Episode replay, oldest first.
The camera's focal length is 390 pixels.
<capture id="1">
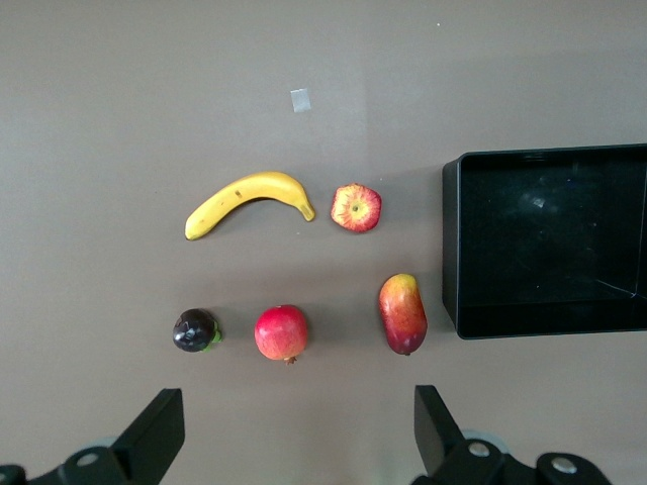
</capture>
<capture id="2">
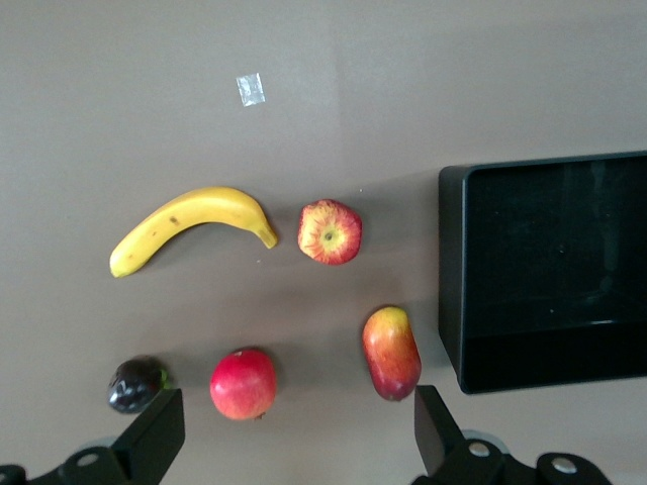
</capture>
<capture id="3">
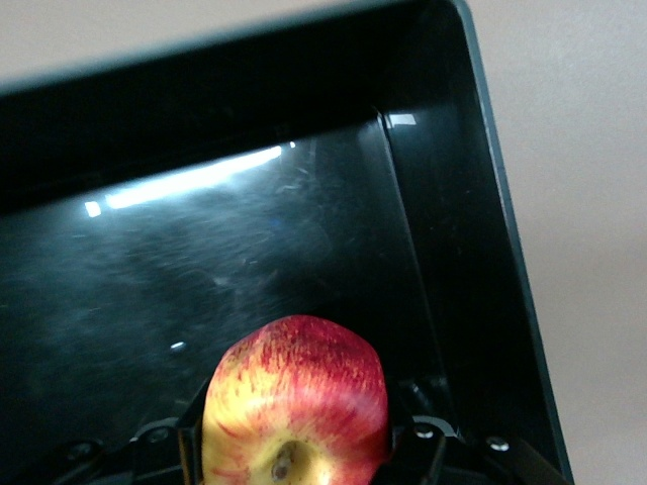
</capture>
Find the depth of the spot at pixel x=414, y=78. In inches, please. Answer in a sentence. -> Relative to the camera, the spot at pixel x=414, y=78 sits at a depth of 7.0 inches.
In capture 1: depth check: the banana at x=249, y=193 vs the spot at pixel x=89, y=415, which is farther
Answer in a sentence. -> Comparing the spot at pixel x=89, y=415 and the banana at x=249, y=193, the more distant object is the spot at pixel x=89, y=415.
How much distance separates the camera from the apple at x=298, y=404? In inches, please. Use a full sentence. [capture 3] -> The distance from the camera to the apple at x=298, y=404 comes out to 4.7 inches.
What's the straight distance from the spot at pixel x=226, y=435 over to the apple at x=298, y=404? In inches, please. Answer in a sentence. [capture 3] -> The distance of the spot at pixel x=226, y=435 from the apple at x=298, y=404 is about 0.9 inches.
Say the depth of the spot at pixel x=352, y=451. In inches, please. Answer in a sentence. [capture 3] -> The distance between the lens and the spot at pixel x=352, y=451 is 4.7 inches.
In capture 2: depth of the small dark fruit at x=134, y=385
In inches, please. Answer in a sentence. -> The camera depth at the small dark fruit at x=134, y=385 is 17.9 inches.
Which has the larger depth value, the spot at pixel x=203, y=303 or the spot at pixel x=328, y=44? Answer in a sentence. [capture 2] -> Depth comparison of the spot at pixel x=203, y=303 and the spot at pixel x=328, y=44: the farther is the spot at pixel x=203, y=303.
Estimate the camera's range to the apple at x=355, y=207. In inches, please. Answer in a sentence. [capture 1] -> From the lens, the apple at x=355, y=207 is about 20.5 inches away.
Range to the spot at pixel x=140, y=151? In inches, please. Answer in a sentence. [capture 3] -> The z-distance from the camera to the spot at pixel x=140, y=151 is 8.1 inches.
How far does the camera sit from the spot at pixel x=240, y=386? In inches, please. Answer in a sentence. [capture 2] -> The picture puts the spot at pixel x=240, y=386 at a depth of 17.4 inches.
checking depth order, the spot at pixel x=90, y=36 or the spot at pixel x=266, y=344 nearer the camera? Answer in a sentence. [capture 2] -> In the depth comparison of the spot at pixel x=90, y=36 and the spot at pixel x=266, y=344, the closer one is the spot at pixel x=90, y=36.
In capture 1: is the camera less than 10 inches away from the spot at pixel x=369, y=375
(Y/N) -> N
